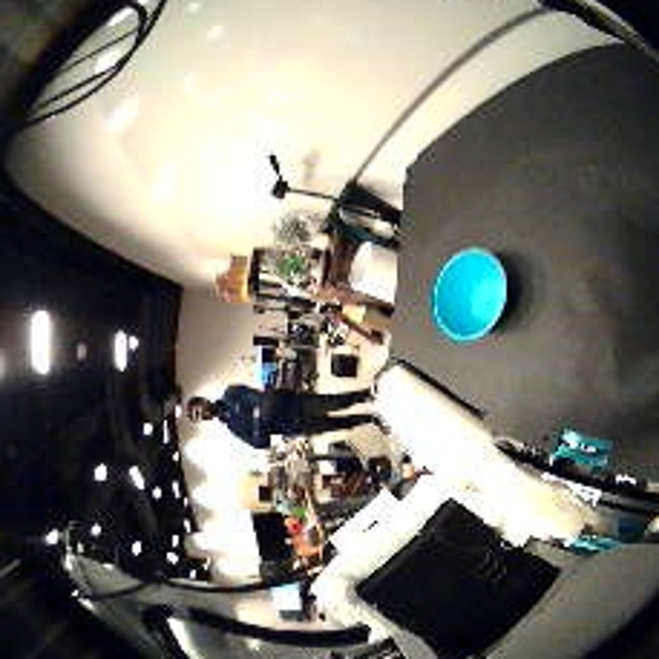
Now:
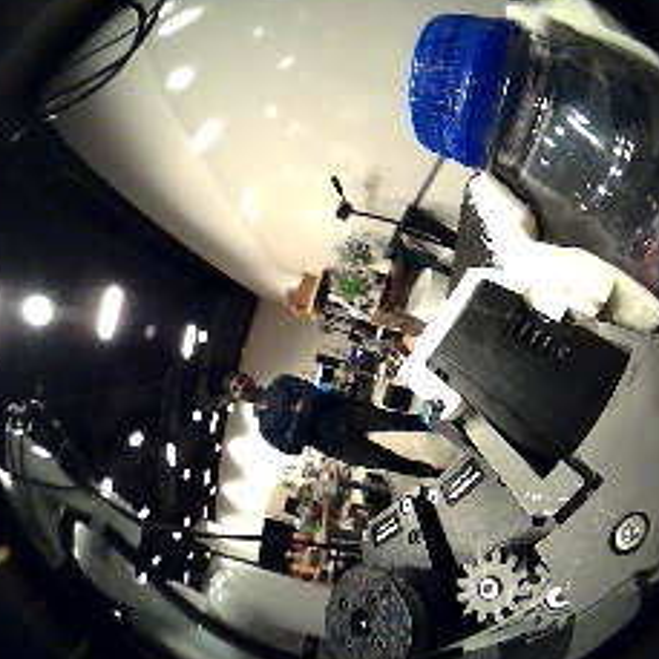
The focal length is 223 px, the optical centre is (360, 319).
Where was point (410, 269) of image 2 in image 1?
[348, 243]
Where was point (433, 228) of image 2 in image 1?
[370, 203]
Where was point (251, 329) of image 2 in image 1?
[180, 323]
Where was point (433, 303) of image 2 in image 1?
[376, 276]
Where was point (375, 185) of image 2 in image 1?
[314, 162]
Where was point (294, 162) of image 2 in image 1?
[225, 140]
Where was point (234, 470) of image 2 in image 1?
[198, 473]
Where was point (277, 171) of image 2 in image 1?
[205, 151]
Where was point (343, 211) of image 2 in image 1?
[279, 189]
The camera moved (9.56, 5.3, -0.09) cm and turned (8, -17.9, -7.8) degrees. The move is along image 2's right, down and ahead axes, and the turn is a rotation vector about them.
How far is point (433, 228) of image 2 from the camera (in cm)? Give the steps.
Same point in image 1: (370, 203)
Lens distortion: too large to triangulate
Depth ≈ 110.8 cm
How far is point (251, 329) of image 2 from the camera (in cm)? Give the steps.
Same point in image 1: (180, 323)
Lens distortion: too large to triangulate
Depth ≈ 545.4 cm
